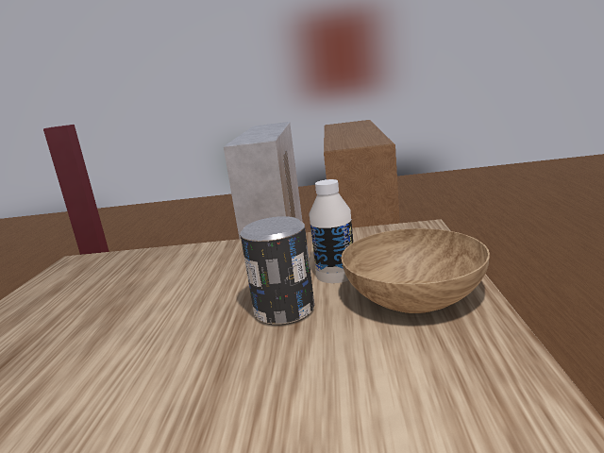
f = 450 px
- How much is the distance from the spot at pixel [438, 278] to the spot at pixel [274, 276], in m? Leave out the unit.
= 0.214
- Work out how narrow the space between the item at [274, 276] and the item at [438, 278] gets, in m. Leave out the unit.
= 0.038
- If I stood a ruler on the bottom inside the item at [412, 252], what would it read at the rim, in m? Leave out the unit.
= 0.055
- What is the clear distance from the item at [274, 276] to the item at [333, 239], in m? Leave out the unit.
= 0.048
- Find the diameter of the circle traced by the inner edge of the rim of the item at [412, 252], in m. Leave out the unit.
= 0.162
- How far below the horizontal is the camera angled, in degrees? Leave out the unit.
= 18
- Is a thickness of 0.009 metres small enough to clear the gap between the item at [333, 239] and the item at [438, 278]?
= Yes.
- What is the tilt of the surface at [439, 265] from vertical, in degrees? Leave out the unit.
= 48
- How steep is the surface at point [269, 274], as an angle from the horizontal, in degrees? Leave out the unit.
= 90
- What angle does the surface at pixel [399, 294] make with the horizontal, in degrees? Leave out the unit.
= 73
